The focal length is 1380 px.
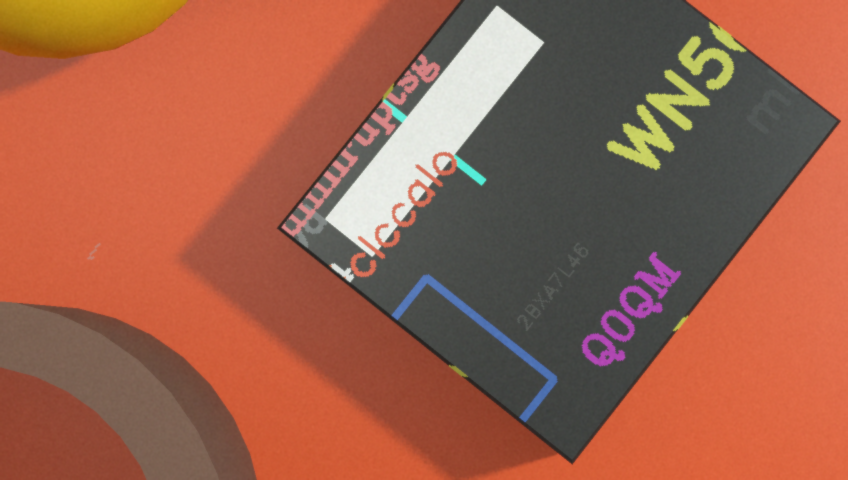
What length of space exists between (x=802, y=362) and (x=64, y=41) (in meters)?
0.17

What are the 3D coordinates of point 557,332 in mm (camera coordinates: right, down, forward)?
(27, 19, 280)

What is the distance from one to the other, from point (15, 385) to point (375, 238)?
0.298 feet

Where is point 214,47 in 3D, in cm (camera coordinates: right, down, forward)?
(-4.8, -4.4, 31.2)

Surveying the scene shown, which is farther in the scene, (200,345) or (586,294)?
(200,345)

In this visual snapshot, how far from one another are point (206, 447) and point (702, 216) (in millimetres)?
110

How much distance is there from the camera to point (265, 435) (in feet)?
1.00

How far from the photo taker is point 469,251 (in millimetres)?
281

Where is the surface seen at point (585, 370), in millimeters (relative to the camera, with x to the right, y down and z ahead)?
(33, 27, 280)

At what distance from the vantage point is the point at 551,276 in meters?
0.28

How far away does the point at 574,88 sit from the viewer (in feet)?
0.93

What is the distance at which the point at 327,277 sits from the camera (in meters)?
0.31

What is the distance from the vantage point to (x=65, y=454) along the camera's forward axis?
305 mm

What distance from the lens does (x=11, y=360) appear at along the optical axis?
25.9 cm

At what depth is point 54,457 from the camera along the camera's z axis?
0.30m

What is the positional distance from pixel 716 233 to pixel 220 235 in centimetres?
10.9

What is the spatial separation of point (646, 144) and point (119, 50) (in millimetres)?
121

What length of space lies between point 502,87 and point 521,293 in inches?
1.68

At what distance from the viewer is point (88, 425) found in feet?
1.00

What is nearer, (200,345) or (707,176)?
(707,176)
